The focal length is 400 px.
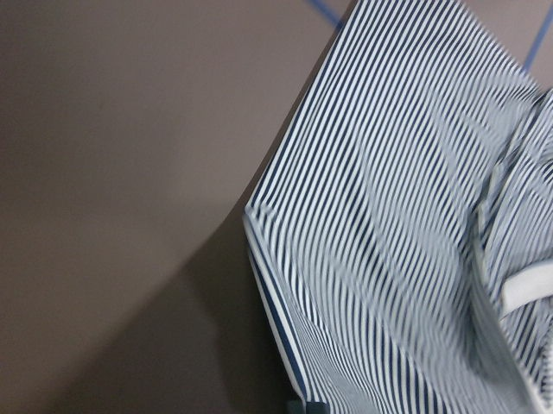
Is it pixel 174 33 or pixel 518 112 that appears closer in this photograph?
pixel 174 33

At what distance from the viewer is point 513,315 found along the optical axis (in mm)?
401

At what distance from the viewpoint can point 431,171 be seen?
382 mm

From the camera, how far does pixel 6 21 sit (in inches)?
10.51

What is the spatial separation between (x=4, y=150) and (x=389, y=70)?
0.317 meters

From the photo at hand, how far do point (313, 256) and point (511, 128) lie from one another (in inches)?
10.70

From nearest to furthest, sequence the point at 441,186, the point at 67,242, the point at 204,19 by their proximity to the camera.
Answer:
1. the point at 67,242
2. the point at 204,19
3. the point at 441,186

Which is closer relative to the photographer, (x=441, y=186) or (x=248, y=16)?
(x=248, y=16)

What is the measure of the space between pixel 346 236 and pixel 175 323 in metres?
0.155

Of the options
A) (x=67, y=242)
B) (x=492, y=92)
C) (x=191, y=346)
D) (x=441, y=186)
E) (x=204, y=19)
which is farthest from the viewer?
(x=492, y=92)

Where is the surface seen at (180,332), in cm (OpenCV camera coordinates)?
(-6.9, 8.8, 28.8)

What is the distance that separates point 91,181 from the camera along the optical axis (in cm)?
27.8

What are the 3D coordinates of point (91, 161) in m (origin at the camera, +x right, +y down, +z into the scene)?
(-0.129, -0.033, 0.279)

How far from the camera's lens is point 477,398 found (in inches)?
14.77

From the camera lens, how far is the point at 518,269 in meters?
0.410

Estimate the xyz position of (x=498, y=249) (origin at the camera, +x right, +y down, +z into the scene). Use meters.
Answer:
(0.221, 0.040, 0.402)

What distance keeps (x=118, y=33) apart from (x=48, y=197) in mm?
128

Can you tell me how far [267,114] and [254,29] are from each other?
7.1cm

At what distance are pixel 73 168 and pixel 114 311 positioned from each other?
4.01 inches

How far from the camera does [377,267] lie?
0.351 metres

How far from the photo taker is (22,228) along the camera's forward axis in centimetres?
26.0

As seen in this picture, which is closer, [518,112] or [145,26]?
[145,26]

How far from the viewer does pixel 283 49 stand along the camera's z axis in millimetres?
339
